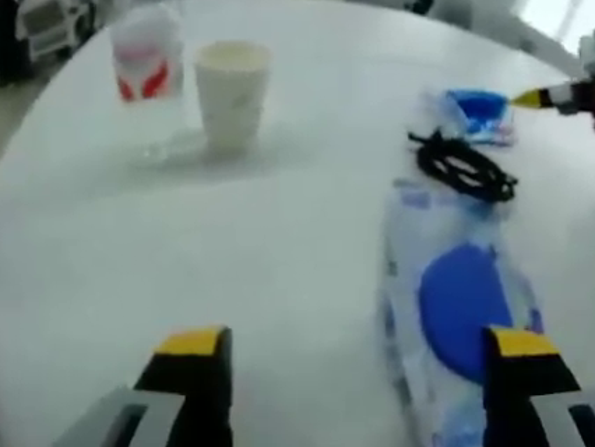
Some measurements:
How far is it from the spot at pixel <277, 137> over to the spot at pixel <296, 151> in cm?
Approx. 2.7 cm
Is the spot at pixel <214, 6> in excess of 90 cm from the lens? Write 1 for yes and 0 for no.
0
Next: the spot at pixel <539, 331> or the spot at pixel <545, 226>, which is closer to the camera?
The spot at pixel <539, 331>
